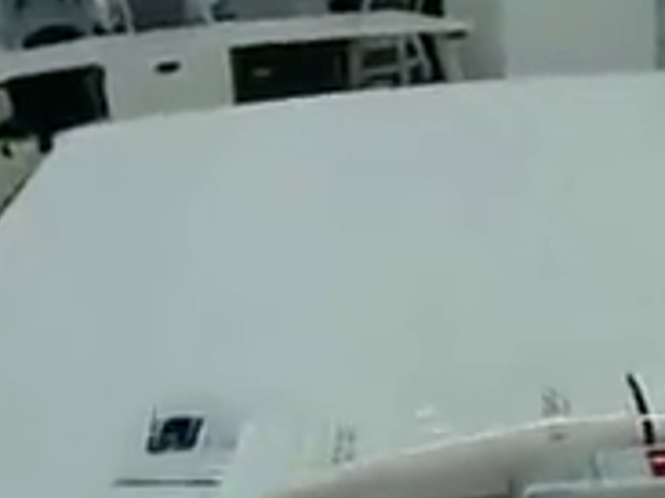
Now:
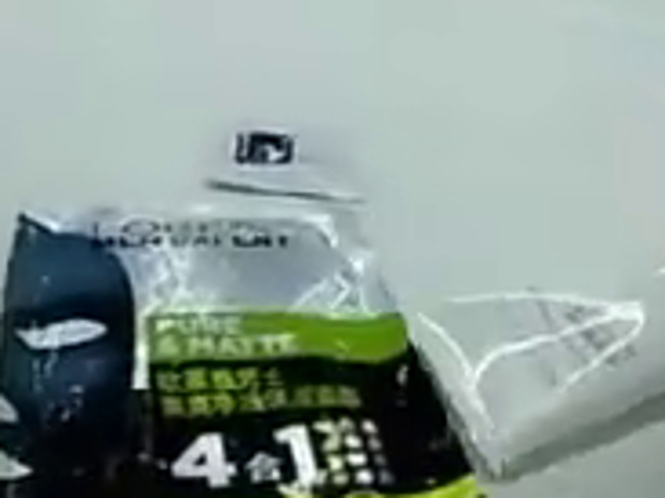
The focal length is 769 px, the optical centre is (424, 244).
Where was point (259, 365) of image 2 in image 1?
out of view
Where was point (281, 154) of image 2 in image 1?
[188, 439]
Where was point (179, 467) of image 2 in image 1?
out of view
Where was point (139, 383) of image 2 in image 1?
out of view
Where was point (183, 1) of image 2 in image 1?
[148, 263]
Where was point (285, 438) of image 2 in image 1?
out of view
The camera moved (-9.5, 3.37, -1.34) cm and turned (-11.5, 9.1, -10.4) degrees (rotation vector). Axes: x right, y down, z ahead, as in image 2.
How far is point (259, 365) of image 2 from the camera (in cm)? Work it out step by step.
Same point in image 1: out of view, so can't triangulate
Depth by eye ≈ 19.5 cm
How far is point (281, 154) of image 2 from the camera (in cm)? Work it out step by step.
Same point in image 1: (188, 439)
Lens distortion: too large to triangulate
Depth by eye ≈ 30.3 cm
